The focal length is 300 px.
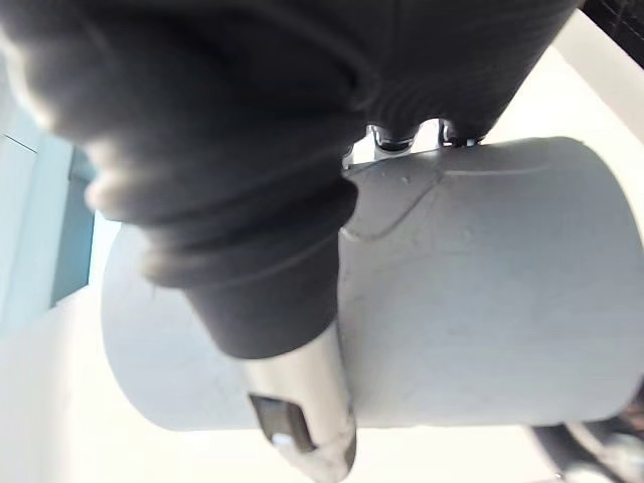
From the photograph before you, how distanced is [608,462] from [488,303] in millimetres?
111

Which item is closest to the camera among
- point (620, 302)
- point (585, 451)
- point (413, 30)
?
point (413, 30)

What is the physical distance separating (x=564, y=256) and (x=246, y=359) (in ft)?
0.272

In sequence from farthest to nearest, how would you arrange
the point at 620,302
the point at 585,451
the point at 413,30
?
the point at 585,451 → the point at 620,302 → the point at 413,30

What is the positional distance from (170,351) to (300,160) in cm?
8.1

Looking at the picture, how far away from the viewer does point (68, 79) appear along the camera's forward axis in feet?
0.125

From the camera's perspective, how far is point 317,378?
2.98 inches

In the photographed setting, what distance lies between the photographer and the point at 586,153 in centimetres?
8.6

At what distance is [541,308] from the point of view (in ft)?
0.260

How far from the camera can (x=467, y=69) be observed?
0.061 metres

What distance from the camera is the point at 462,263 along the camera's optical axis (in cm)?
8.2

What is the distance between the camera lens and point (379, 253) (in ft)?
0.269

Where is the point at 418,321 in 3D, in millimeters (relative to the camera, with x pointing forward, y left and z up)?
(83, -28, -18)

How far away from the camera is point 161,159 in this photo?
0.042 metres

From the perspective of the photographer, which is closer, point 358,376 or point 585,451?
point 358,376

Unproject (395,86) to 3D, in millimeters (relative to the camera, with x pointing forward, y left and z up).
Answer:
(64, -17, 35)

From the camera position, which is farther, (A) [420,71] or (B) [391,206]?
(B) [391,206]

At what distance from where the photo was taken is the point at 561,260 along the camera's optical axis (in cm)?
7.8

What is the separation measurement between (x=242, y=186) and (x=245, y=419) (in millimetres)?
84

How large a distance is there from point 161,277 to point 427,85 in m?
0.066

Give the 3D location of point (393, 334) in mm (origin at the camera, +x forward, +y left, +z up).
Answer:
(83, -22, -22)

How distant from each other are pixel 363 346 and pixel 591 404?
63 mm
